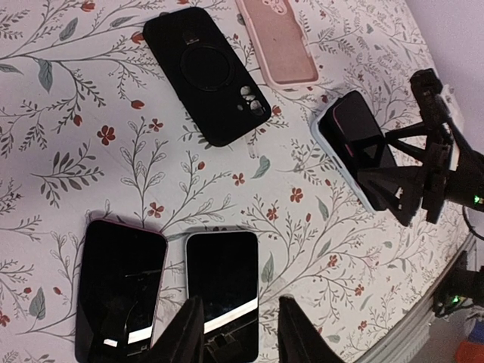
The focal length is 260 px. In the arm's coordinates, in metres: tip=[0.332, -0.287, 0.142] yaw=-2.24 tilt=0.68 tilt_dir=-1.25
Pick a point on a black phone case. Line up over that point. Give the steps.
Black phone case: pixel (219, 94)
Where the gripper would land: (178, 252)
Offset right in the picture ≈ 0.033 m
Offset up in the picture ≈ 0.146 m
Picture right, in the arm's axes = (cos(yaw), sin(yaw)) = (cos(-2.24), sin(-2.24)) = (-0.620, -0.784)
Picture up, in the arm's axes = (-sin(yaw), cos(yaw)) = (0.784, -0.620)
Move = offset right × picture right + offset up × picture up = 0.033 × (-0.620, -0.784) + 0.146 × (0.784, -0.620) = (0.094, -0.116) m
Target = tip + move = (0.332, -0.287) + (0.094, -0.116) = (0.426, -0.403) m
Length of the move = √(0.094² + (-0.116)²) = 0.149 m
Lined up before moving (within 0.02 m)? 0.149 ≥ 0.02, so no
